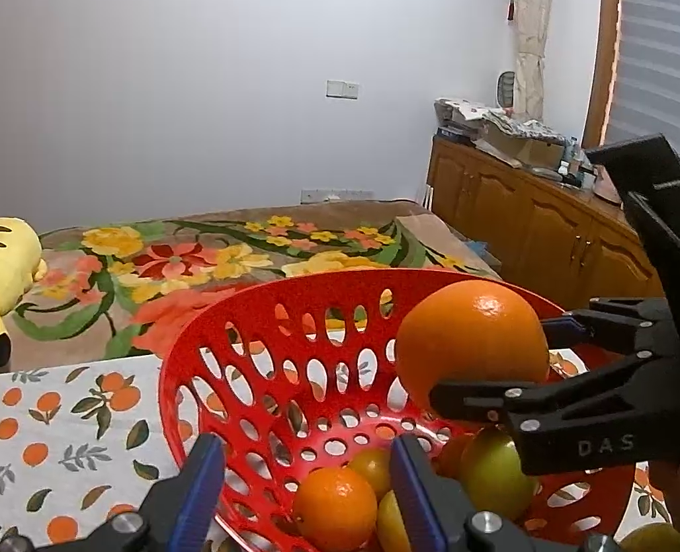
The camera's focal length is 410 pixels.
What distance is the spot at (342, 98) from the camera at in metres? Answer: 2.01 meters
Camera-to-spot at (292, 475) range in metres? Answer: 0.23 meters
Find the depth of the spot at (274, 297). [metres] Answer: 0.25 meters
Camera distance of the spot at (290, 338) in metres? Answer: 0.26 meters
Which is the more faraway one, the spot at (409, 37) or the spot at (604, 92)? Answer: the spot at (409, 37)
